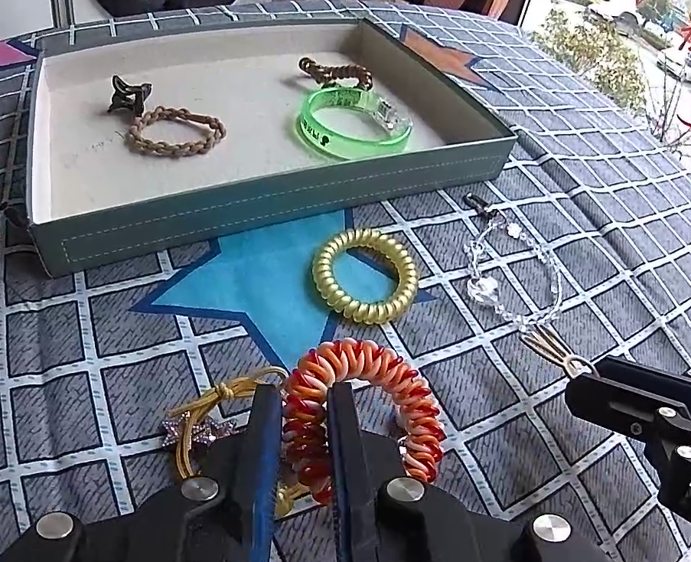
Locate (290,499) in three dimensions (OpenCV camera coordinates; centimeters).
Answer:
(-1.8, 7.7, 15.4)

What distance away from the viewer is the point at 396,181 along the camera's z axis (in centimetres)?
26.4

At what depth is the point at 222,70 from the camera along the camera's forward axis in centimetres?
34.4

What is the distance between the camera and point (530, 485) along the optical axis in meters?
0.18

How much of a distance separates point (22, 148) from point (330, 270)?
22.3 cm

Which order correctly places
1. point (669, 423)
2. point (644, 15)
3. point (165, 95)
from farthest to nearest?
point (644, 15) → point (165, 95) → point (669, 423)

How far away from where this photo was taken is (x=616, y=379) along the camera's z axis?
7.12 inches

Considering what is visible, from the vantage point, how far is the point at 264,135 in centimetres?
29.1

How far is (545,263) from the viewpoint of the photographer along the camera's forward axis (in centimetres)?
26.8

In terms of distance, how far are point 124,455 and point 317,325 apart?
0.326 ft

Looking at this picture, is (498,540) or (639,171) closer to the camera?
(498,540)

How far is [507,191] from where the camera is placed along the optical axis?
1.016ft

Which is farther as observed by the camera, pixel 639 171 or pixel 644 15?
pixel 644 15

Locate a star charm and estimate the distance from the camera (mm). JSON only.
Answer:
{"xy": [206, 426], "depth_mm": 166}

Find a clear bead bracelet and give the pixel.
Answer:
(516,273)

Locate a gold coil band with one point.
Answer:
(366, 277)

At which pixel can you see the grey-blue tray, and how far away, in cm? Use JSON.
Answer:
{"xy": [270, 195], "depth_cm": 22.5}

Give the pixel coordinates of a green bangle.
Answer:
[352,125]

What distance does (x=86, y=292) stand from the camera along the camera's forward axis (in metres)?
0.20

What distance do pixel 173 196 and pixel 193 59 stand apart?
214 millimetres

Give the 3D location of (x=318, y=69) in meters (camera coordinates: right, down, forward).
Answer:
(-0.018, -0.159, 0.330)

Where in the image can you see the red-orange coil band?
(363,403)

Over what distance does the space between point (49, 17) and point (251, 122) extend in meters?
1.13
